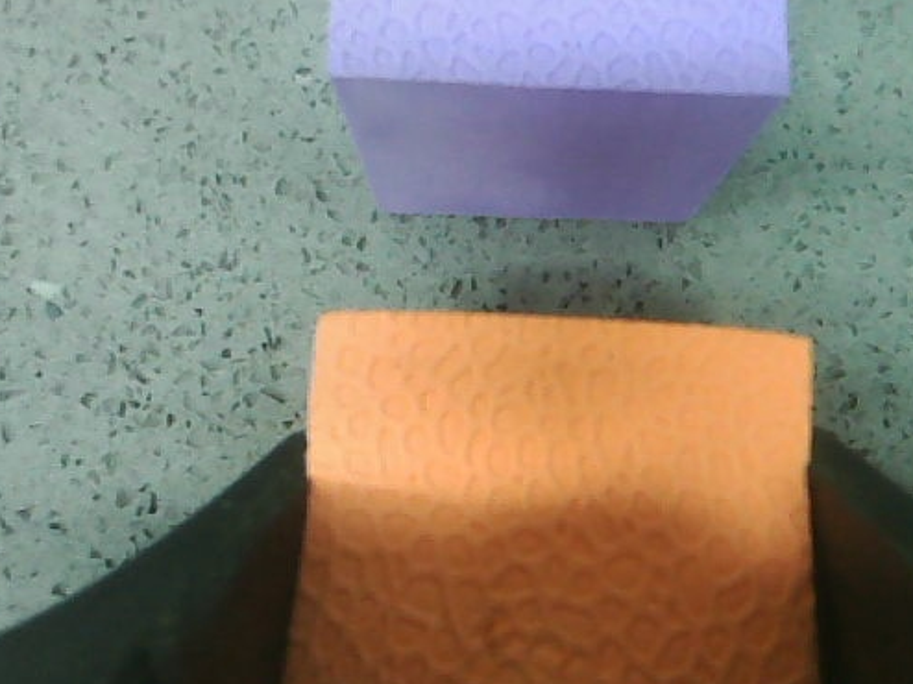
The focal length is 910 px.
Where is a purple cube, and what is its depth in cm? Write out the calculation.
Pixel: (559, 45)
Endpoints: (329, 48), (786, 48)
Size in the image = 786 - 329 = 457 px
True size: about 5.5 cm
Distance = focal length * true size / size in the image = 910 * 5.5 / 457 = 11.0 cm
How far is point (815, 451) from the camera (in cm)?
10.3
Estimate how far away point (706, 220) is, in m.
0.171
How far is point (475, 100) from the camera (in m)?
0.113
